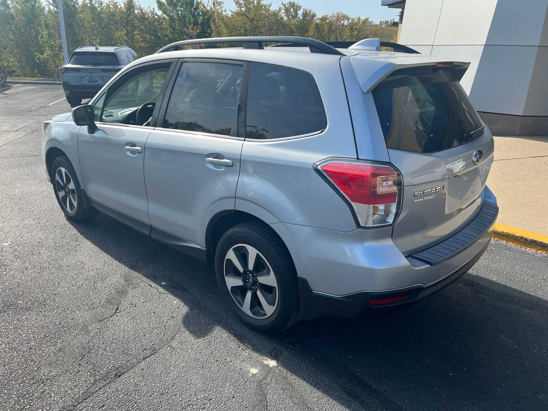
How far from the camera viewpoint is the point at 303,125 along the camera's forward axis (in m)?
2.56

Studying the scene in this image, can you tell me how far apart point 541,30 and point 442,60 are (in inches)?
292

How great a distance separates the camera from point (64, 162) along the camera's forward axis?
456 cm

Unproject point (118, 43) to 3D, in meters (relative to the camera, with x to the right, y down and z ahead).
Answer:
(-9.60, -10.00, 26.67)

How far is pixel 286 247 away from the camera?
2.68 m

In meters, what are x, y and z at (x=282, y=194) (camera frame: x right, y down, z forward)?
(0.05, -0.07, 2.55)

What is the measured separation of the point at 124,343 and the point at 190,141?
1464mm

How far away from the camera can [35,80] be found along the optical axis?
21922 millimetres

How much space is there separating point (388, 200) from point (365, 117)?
0.46m

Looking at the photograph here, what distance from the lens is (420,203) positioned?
7.93 feet

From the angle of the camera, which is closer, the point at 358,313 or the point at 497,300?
the point at 358,313

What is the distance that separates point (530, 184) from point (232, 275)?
493 cm

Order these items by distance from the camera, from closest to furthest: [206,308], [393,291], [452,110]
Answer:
[393,291]
[452,110]
[206,308]

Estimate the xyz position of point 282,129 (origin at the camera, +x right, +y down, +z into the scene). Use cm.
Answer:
(5, -47, 266)

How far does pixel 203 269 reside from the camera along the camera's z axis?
13.0ft

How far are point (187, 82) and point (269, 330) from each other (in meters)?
1.95

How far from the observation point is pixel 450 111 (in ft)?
9.12

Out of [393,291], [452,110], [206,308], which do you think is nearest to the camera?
[393,291]

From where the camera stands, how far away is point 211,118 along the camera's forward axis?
3.09 meters

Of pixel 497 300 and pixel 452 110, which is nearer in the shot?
pixel 452 110

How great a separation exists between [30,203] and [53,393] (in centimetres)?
364

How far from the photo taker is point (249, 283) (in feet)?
9.75
